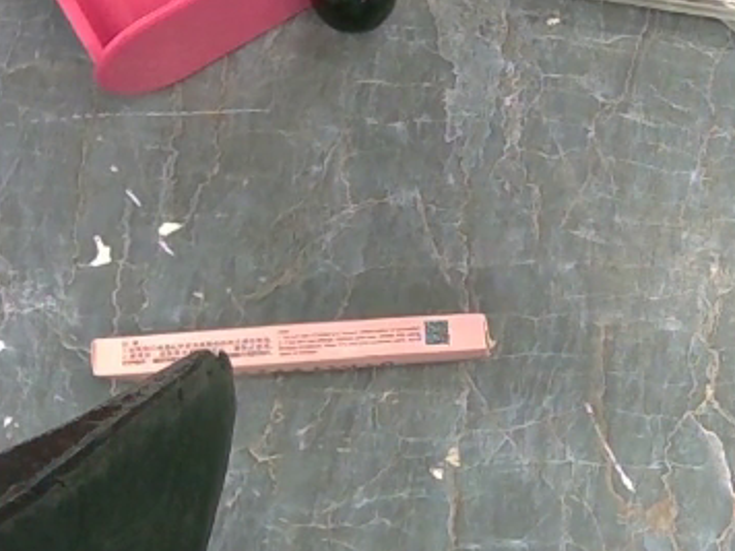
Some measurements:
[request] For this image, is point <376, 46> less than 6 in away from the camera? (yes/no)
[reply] No
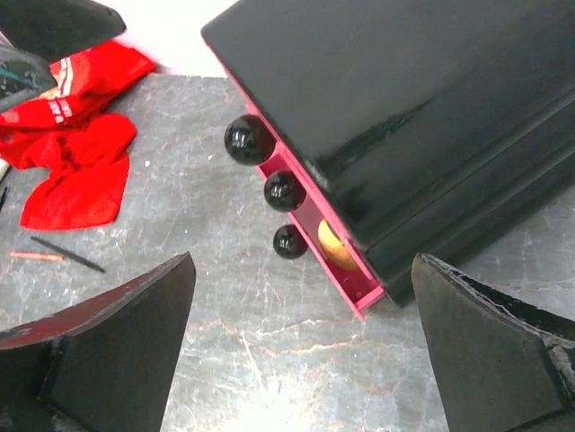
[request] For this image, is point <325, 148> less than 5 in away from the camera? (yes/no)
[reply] No
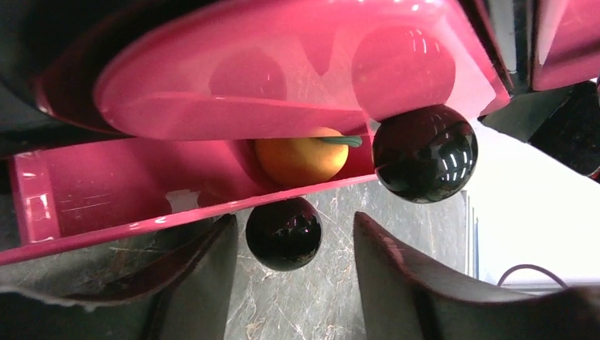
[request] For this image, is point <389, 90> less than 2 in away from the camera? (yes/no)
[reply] No
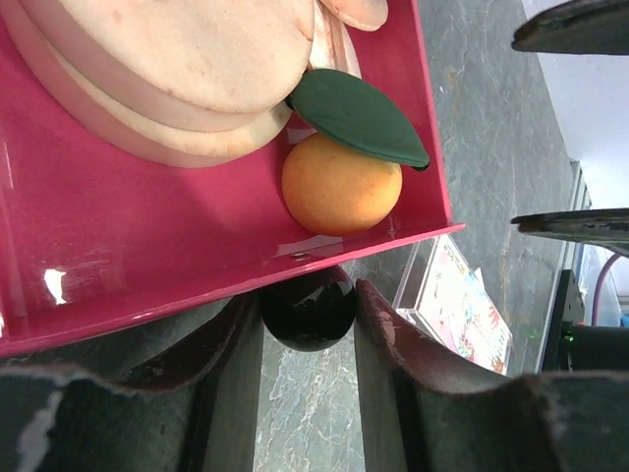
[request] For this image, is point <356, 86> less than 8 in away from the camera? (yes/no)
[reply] Yes
